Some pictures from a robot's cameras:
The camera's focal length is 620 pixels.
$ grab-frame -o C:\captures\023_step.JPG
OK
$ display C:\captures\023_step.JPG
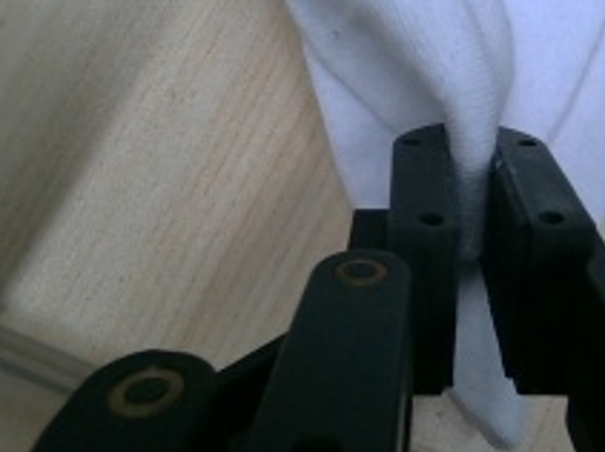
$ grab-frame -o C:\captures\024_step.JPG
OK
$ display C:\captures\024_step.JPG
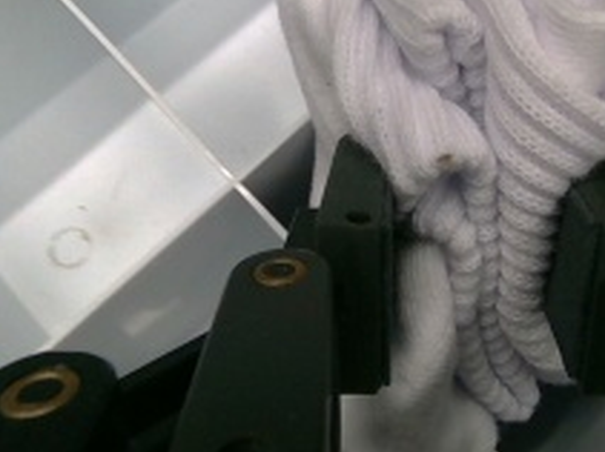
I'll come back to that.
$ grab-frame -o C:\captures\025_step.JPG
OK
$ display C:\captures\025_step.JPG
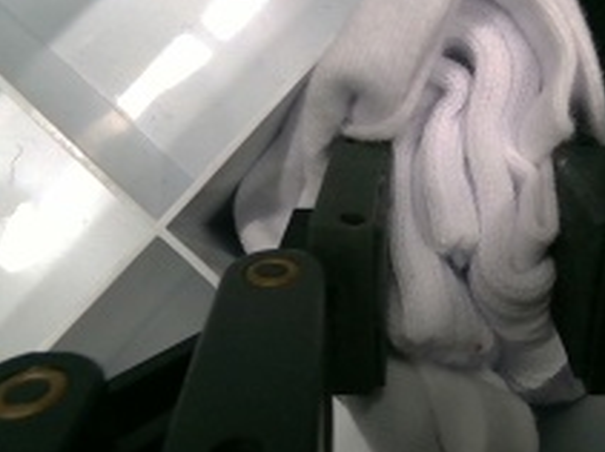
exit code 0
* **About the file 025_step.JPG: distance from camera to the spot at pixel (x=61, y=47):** 14.8 cm
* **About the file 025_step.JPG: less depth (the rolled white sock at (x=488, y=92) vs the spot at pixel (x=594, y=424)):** The rolled white sock at (x=488, y=92)
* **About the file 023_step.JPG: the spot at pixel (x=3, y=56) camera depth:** 11.5 cm
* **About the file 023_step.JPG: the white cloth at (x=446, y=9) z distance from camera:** 8.6 cm
